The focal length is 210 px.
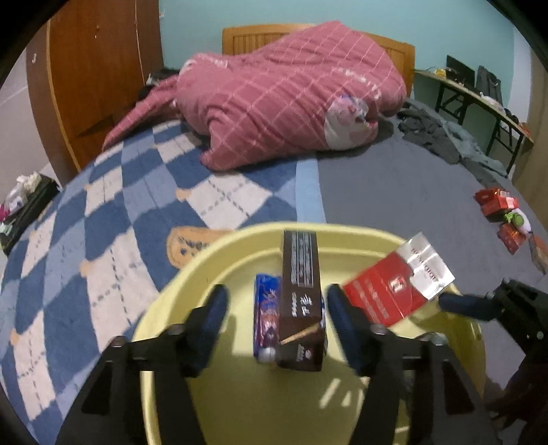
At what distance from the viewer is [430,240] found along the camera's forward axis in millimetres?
254

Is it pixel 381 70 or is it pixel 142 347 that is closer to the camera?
pixel 142 347

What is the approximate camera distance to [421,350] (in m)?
0.060

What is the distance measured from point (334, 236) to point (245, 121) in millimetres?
242

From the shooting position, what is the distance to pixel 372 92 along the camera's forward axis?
33.0cm

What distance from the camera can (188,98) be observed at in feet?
1.269

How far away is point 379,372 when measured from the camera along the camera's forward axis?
0.174ft

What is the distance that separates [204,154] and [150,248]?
0.744 feet

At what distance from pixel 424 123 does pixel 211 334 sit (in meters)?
0.808

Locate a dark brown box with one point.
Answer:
(301, 301)

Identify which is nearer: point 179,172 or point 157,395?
point 157,395

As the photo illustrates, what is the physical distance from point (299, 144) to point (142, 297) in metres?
0.353

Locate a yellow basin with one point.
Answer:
[192,284]

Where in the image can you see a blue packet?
[265, 308]

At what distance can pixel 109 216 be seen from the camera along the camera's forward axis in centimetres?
30.5

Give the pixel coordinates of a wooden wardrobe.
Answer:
[99, 68]

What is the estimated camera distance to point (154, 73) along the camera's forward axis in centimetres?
104.7

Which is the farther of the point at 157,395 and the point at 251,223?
the point at 251,223

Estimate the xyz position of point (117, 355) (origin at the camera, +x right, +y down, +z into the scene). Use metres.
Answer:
(-0.061, 0.046, 0.055)

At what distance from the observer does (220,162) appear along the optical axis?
35.8 cm

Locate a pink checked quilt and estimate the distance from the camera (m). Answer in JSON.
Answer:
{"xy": [291, 109], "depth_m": 0.314}

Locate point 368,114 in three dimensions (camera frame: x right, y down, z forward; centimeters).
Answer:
(18.6, -24.8, 35.2)
